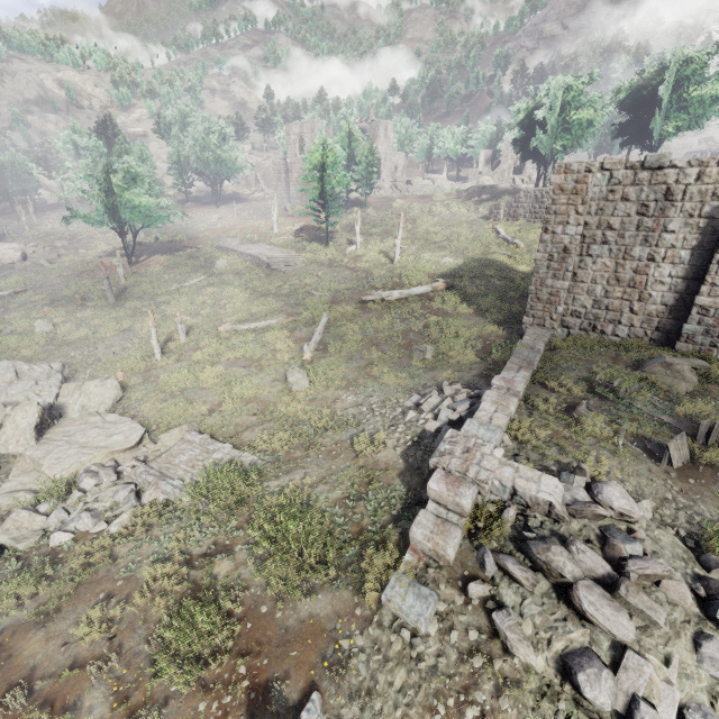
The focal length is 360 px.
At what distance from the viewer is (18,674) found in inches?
231

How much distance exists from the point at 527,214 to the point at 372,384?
27.7 m

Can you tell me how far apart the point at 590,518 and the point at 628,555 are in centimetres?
81

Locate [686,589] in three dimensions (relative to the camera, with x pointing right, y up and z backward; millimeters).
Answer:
(5128, -3597, -5629)

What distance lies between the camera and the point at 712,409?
9812 mm

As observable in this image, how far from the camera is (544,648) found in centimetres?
548

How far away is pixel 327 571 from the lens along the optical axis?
6711 millimetres

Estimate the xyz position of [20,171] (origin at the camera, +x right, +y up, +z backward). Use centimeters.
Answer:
(-6519, 3622, -6919)

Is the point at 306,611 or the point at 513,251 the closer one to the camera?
the point at 306,611

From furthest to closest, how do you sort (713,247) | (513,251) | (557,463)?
(513,251)
(713,247)
(557,463)

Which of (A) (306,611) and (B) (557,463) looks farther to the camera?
(B) (557,463)

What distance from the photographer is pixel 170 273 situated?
33125mm

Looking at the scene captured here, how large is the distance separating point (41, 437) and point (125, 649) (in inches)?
352

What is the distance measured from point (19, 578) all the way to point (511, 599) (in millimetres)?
9963

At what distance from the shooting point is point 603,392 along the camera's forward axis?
10.8m

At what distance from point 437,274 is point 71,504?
2000 cm

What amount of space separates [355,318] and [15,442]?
1382 centimetres

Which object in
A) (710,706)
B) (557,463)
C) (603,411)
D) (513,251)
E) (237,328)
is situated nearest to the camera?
(710,706)

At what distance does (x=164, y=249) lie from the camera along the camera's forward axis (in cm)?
4209

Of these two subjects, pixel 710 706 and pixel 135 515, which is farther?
pixel 135 515

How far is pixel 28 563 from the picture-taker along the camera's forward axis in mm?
7996

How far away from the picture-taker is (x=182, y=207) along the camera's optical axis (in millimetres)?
68500

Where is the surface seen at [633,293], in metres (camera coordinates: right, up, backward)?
(9.89, 2.38, -12.99)
